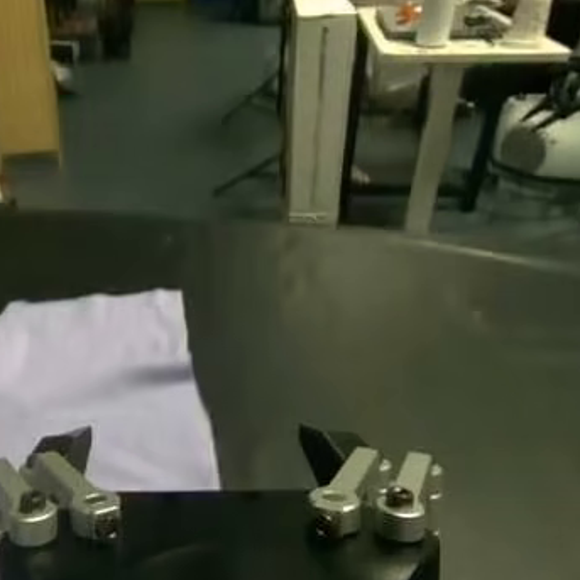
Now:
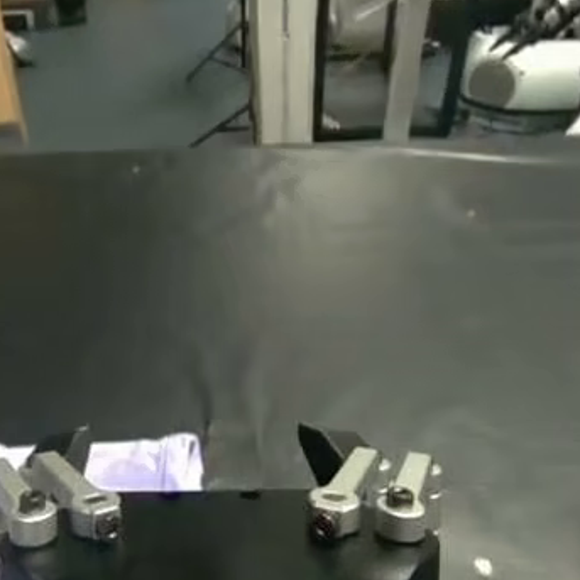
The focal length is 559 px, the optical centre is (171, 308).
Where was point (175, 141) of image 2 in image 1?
[206, 181]
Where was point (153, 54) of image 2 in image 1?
[191, 94]
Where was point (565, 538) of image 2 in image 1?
out of view
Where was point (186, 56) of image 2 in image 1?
[224, 98]
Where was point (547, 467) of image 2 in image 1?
out of view
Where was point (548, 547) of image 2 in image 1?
out of view
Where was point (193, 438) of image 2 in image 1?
hidden
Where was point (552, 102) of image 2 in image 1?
out of view
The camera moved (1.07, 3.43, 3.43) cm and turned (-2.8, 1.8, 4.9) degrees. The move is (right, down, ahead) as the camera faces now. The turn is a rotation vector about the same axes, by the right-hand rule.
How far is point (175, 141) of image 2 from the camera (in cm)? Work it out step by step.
Same point in image 1: (206, 181)
Lens distortion: small
With the camera's turn undone = (206, 181) rotated by (2.8, -1.8, -4.9) degrees = (176, 150)
Disparity in y = 150 - 141 = 9 px, too small to triangulate
Depth ~ 254.5 cm
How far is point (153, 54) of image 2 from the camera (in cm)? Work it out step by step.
Same point in image 1: (191, 94)
Lens distortion: small
With the camera's turn undone = (191, 94) rotated by (2.8, -1.8, -4.9) degrees = (154, 62)
Disparity in y = 62 - 54 = 8 px, too small to triangulate
Depth ~ 365.6 cm
